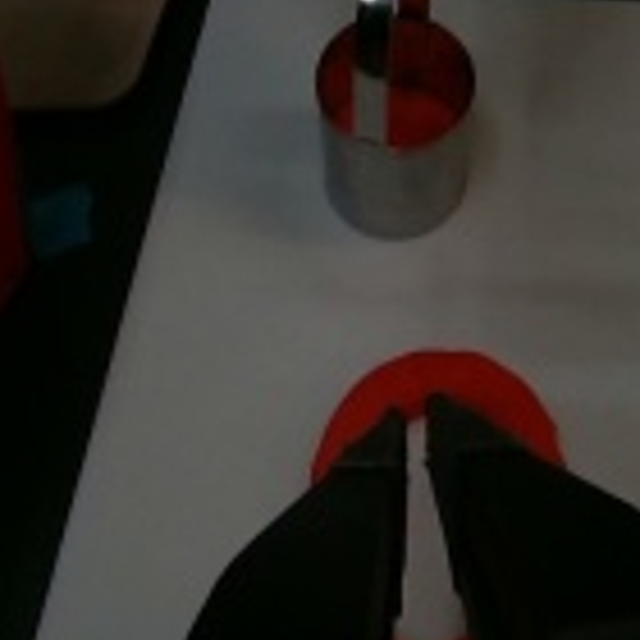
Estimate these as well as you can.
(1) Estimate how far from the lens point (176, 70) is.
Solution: I'd estimate 31 centimeters.
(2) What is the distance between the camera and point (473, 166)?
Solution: It's 27 centimeters away.
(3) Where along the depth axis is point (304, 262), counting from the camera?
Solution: About 26 centimeters from the camera.
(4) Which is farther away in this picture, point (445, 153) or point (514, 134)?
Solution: Point (514, 134) is further away.
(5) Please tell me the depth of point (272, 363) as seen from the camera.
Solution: It's roughly 25 centimeters from the lens.
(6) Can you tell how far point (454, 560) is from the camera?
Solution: Roughly 13 centimeters.
